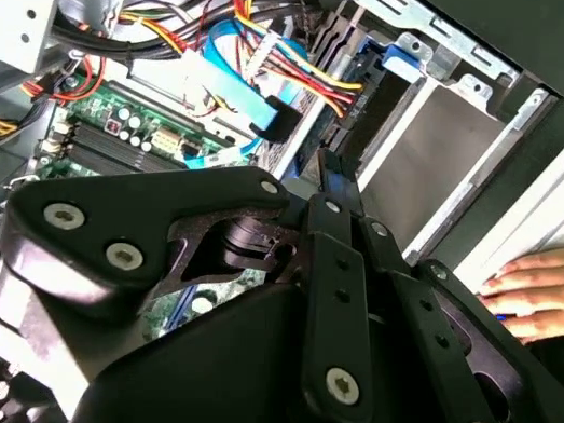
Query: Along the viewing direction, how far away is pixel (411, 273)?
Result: Maybe 124 millimeters.
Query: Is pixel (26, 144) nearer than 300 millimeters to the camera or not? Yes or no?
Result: No
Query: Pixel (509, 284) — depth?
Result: That's 422 millimeters.
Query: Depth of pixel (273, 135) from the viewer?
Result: The camera is 145 millimeters from pixel (273, 135).
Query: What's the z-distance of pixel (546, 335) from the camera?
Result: Roughly 414 millimeters from the viewpoint.
